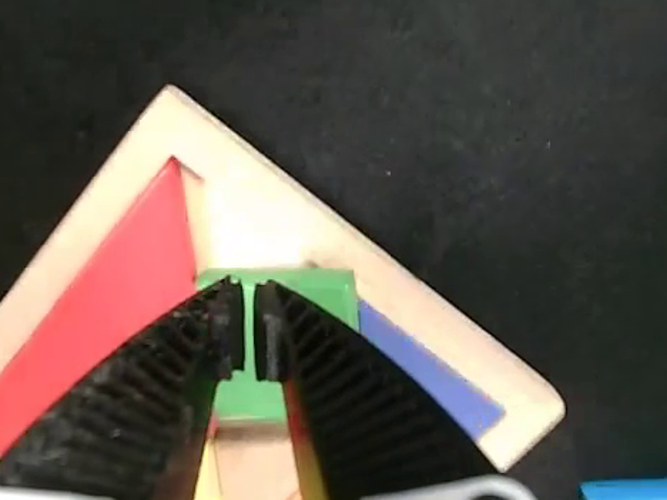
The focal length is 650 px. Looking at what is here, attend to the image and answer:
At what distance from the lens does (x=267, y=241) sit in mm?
153

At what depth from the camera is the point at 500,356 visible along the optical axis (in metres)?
0.17

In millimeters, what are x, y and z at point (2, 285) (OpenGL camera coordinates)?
(-82, -9, -157)

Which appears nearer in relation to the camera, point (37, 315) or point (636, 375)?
point (37, 315)

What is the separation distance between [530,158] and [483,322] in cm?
4.3

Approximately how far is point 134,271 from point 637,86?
12.3 cm

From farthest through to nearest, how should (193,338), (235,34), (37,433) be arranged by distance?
(235,34), (193,338), (37,433)

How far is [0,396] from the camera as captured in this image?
0.525 ft

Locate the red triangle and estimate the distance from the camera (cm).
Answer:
(87, 324), 15.5 cm

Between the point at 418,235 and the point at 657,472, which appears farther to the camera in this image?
the point at 657,472

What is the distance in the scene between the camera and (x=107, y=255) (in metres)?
0.15

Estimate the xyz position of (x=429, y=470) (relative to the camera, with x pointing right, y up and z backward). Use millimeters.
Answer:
(12, -29, -87)

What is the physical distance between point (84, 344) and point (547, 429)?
122 millimetres

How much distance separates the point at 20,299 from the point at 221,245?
0.05 m

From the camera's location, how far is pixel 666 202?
0.16 meters

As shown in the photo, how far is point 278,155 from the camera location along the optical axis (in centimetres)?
15.2

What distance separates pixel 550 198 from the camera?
15.8 centimetres

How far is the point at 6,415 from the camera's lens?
0.16m
